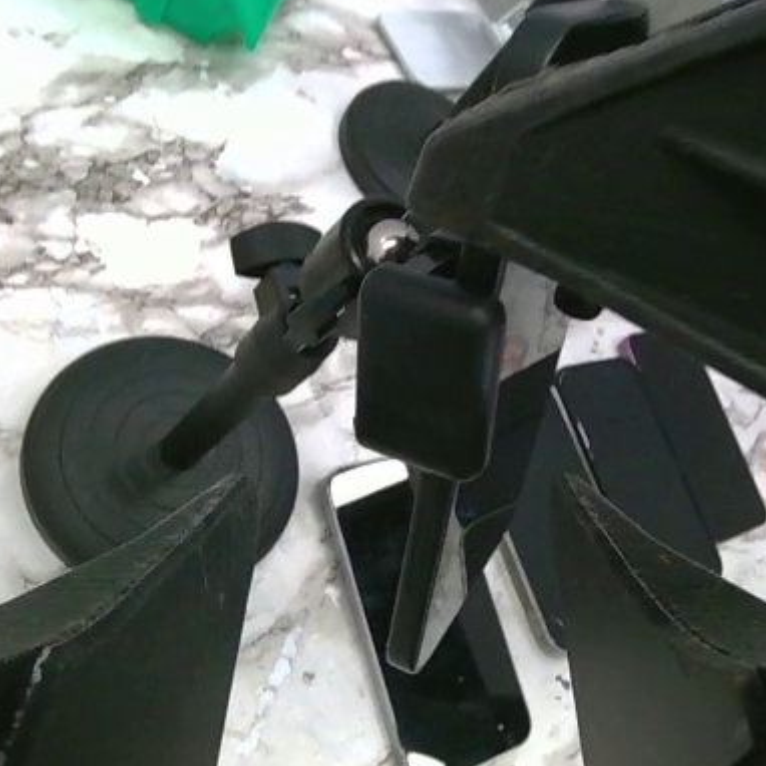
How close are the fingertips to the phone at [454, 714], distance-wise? About 23.8 centimeters.
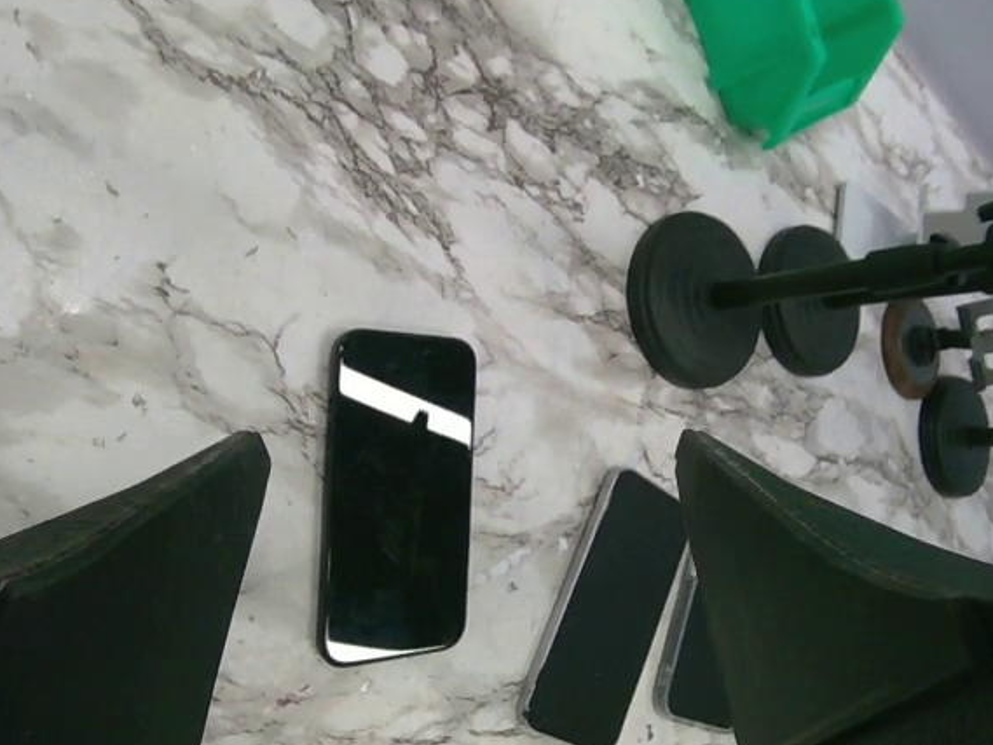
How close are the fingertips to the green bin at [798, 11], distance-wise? About 37.9 centimeters.
